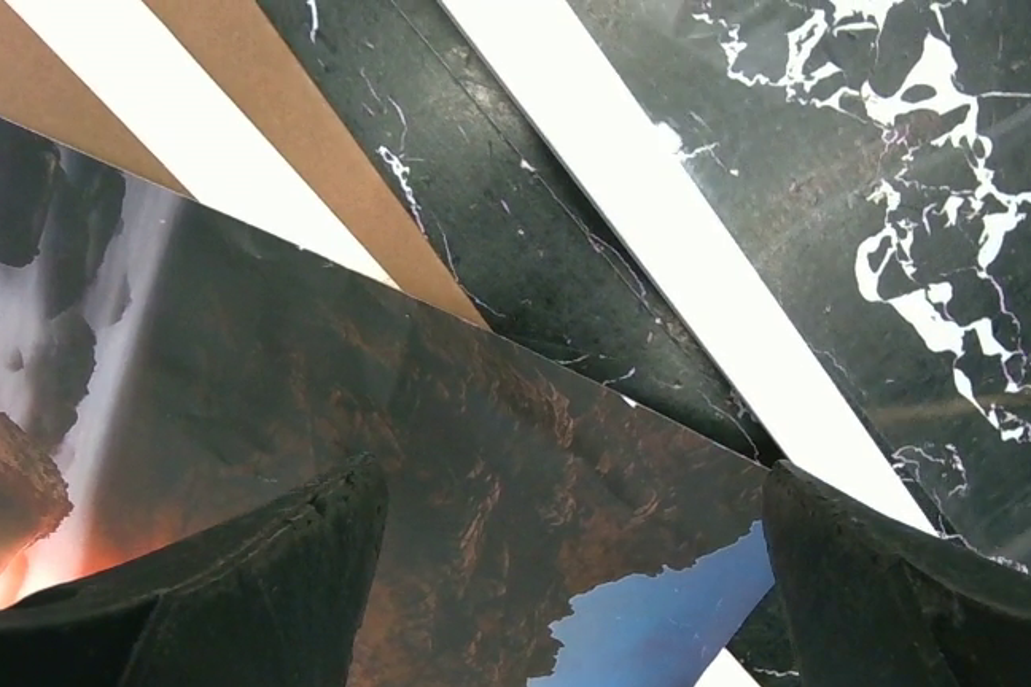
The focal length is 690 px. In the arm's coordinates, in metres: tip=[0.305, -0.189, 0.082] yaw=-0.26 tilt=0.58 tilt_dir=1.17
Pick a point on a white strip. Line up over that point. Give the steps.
White strip: at (115, 43)
Spot straight below the gripper: (555, 393)
Gap right in the image ~ -0.111 m
Gap up in the image ~ 0.093 m
Image right, in the arm's axes = (cos(yaw), sin(yaw)) = (cos(-0.26), sin(-0.26)) = (0.966, -0.257)
Image up, in the arm's axes = (-sin(yaw), cos(yaw)) = (0.257, 0.966)
Move = gap right * image right + gap up * image up = -0.111 * (0.966, -0.257) + 0.093 * (0.257, 0.966) = (-0.083, 0.118) m
New position = tip + move = (0.305, -0.189) + (-0.083, 0.118) = (0.222, -0.071) m
Distance to move = sqrt((-0.083)**2 + 0.118**2) = 0.144 m
Lined up already (within 0.02 m)? 0.144 >= 0.02, so no
